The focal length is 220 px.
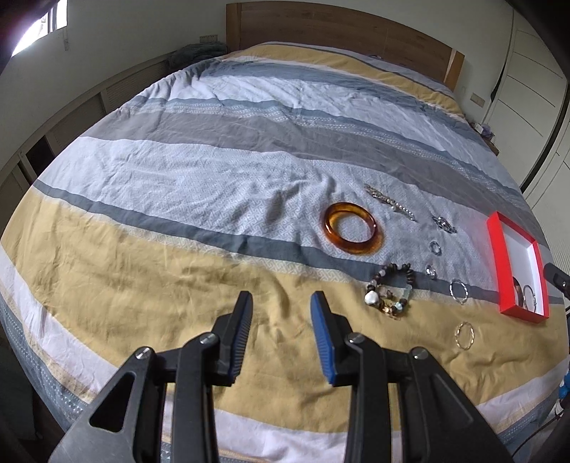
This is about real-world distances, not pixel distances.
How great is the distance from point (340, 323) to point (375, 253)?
18.7 centimetres

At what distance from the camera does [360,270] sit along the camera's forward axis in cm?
24.2

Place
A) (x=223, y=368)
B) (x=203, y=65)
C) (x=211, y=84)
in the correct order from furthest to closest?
(x=203, y=65)
(x=211, y=84)
(x=223, y=368)

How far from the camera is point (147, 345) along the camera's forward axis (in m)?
0.174

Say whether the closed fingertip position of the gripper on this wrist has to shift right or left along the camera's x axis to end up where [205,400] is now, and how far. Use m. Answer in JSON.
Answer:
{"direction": "left", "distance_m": 0.022}

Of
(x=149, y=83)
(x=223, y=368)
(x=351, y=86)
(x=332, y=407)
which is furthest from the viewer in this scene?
(x=149, y=83)

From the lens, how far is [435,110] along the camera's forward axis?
31.70 inches

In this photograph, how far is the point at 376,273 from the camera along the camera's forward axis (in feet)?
0.787

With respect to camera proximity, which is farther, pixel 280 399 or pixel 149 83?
pixel 149 83

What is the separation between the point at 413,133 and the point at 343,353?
2.217 ft

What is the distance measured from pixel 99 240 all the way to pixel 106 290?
8.1cm

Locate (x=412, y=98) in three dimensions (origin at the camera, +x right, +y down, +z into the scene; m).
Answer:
(0.674, -0.737, 0.810)

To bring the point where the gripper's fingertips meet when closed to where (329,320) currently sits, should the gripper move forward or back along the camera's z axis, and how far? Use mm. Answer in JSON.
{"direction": "back", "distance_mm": 39}

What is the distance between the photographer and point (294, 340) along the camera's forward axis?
0.192 m

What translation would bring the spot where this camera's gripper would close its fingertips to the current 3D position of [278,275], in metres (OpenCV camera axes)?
(-0.004, 0.003, 0.101)

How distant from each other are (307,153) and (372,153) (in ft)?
0.452

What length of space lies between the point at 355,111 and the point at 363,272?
527 millimetres

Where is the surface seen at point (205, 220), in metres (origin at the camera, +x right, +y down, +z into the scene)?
(-0.098, -0.024, 0.265)

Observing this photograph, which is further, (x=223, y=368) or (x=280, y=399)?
(x=280, y=399)

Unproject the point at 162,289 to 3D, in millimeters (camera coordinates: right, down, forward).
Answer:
(-131, 53, 209)

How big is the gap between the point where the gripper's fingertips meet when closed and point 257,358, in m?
0.091

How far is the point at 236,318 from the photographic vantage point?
92 mm

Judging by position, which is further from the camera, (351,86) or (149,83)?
(149,83)

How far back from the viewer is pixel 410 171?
37.0 cm

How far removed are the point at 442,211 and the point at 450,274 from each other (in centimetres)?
13.2

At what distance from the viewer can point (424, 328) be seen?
20.0cm

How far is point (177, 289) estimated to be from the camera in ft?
0.692
